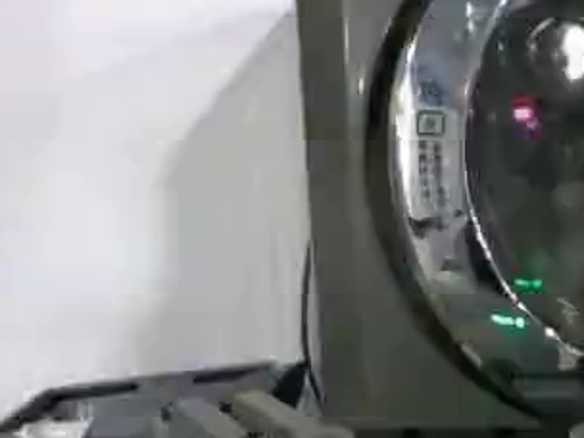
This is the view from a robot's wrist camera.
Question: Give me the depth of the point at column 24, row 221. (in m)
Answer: Roughly 1.442 metres from the viewpoint.

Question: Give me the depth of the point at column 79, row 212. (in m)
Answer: Roughly 1.434 metres from the viewpoint.

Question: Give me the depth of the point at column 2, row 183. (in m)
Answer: Roughly 1.444 metres from the viewpoint.

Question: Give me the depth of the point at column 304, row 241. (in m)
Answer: Roughly 1.398 metres from the viewpoint.

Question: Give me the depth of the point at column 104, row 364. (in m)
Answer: Roughly 1.430 metres from the viewpoint.

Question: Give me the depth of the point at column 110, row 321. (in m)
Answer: Roughly 1.430 metres from the viewpoint.

